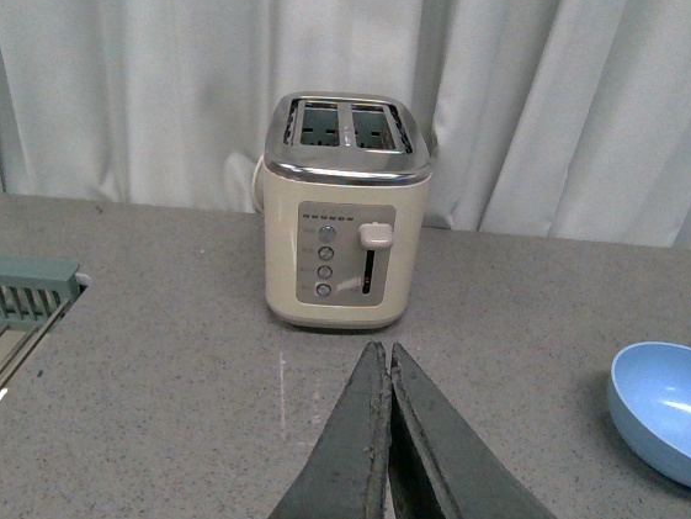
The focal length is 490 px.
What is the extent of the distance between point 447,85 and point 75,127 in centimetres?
49.7

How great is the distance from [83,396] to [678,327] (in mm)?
632

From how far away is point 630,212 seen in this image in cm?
69.4

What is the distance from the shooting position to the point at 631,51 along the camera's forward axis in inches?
23.16

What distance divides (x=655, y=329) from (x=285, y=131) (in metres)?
0.466

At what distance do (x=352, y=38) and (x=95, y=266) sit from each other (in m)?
0.414

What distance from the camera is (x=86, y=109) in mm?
655

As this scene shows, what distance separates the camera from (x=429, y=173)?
438 millimetres

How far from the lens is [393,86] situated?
23.91 inches

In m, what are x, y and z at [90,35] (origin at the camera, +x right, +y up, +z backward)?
(-0.321, 0.282, -0.610)

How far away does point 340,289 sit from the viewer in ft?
1.532

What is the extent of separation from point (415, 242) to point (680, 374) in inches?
10.57

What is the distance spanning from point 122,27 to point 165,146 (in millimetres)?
153

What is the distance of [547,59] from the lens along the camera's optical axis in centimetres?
57.7

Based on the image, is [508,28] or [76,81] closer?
[508,28]

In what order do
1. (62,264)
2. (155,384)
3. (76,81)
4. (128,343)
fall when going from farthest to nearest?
(76,81) → (62,264) → (128,343) → (155,384)

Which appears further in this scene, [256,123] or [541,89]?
[256,123]

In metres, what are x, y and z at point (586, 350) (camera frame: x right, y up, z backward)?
(0.254, -0.096, -0.521)

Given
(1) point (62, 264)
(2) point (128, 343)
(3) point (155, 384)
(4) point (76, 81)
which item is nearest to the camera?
(3) point (155, 384)

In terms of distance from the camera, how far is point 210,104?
0.642 metres

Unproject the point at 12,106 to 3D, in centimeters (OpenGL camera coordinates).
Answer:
(-44.2, 20.3, -63.9)

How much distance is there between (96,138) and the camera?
683mm

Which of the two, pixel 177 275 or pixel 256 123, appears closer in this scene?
pixel 177 275
